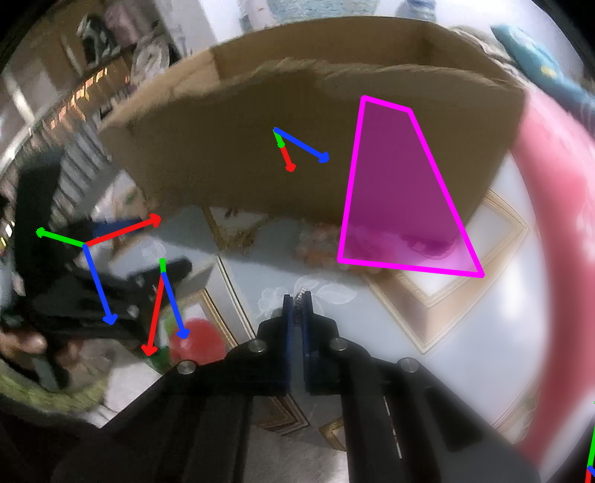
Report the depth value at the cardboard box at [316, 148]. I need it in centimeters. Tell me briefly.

10.1 centimeters or so.

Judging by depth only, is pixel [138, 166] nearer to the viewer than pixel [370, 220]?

no

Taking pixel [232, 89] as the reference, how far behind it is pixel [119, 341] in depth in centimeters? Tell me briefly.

It's 7.5 centimeters deeper.

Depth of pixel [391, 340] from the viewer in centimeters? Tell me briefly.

It's roughly 11.4 centimeters from the lens.

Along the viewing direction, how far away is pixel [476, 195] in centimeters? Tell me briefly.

I'd estimate 8.7 centimeters.

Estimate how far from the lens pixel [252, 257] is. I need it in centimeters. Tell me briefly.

Roughly 16.1 centimeters.

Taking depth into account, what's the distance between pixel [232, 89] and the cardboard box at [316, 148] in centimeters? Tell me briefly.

My estimate is 4.8 centimeters.

